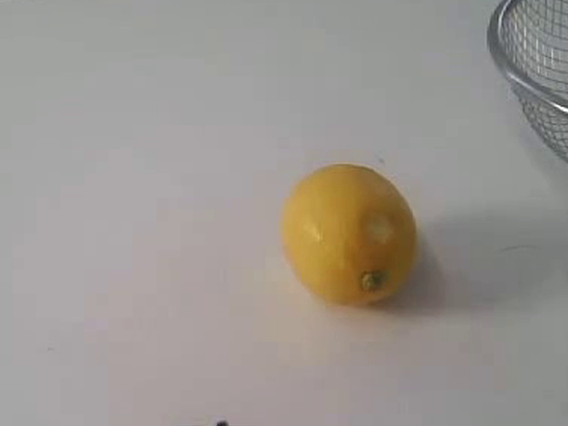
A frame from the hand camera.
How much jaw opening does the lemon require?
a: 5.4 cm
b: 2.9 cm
a
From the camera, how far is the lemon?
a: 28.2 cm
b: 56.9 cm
a
